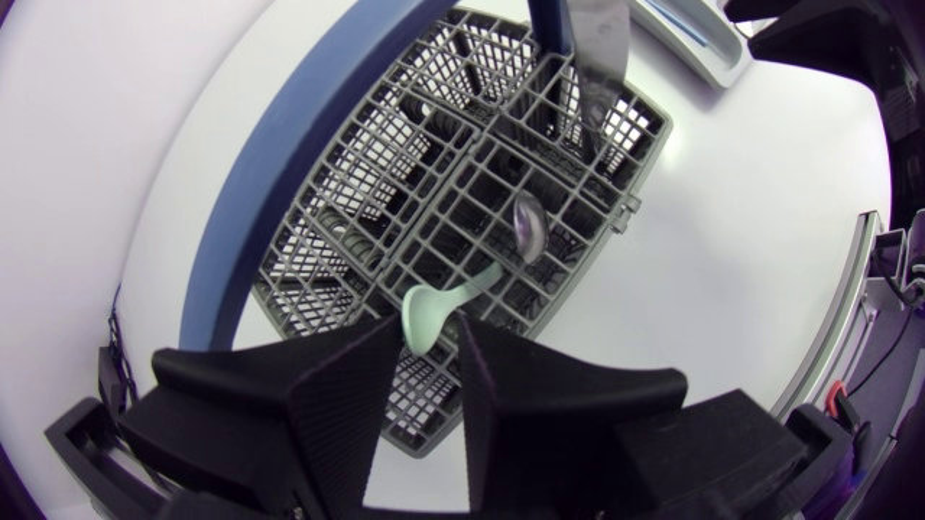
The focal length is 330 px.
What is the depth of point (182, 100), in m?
0.398
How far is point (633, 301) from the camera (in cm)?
22.9
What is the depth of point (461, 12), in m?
0.161
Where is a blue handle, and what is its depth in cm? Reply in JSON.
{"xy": [276, 189], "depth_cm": 5.6}
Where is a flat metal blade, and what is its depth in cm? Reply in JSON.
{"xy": [600, 45], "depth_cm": 8.4}
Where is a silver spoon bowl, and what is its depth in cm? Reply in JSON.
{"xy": [531, 228], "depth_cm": 11.8}
